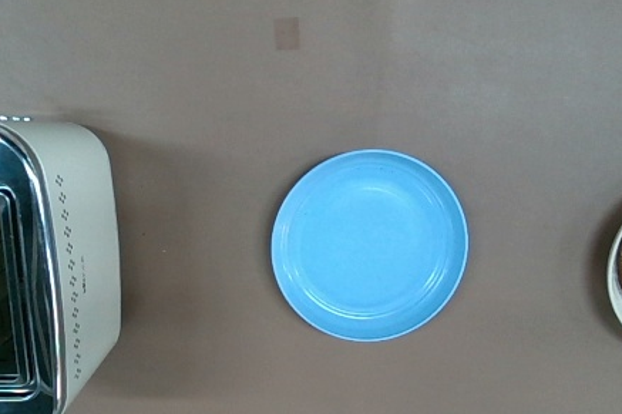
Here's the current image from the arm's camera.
**To slip past the toaster without contact, should the gripper travel along the right or left part of the frame?
a. left
b. right**
b

**From the point of view of a person staring straight into this camera, is the toaster toward their right or left?
a. left
b. right**
b

